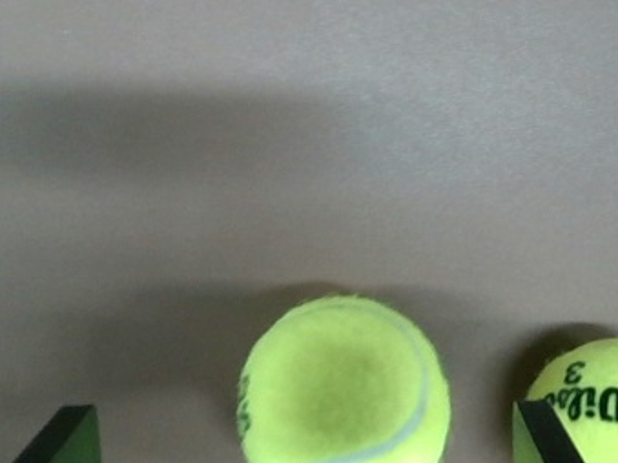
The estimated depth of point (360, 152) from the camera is 9.9 in.
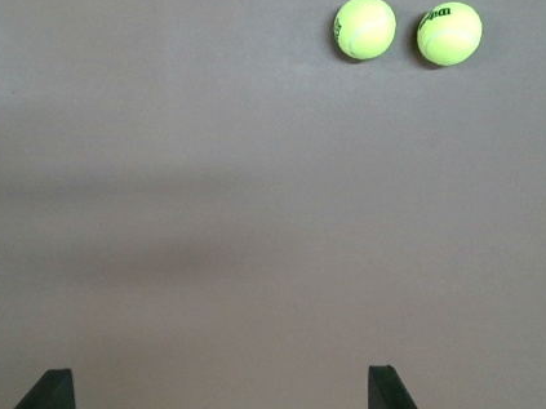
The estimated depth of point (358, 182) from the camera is 24.7 in.
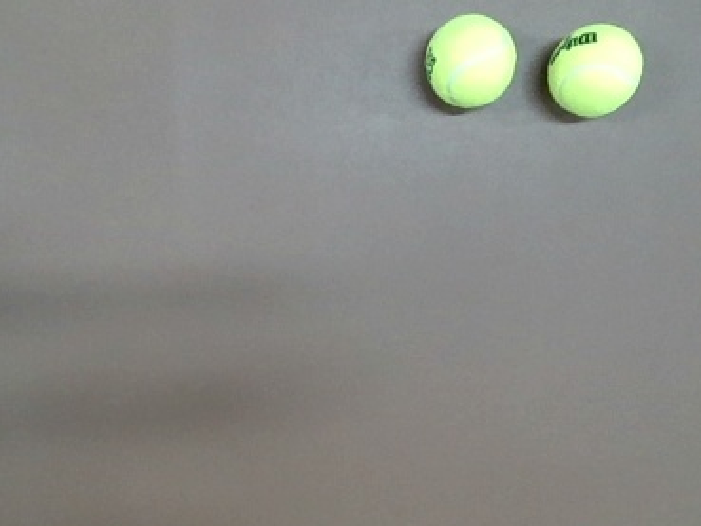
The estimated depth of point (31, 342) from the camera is 24.4 in.
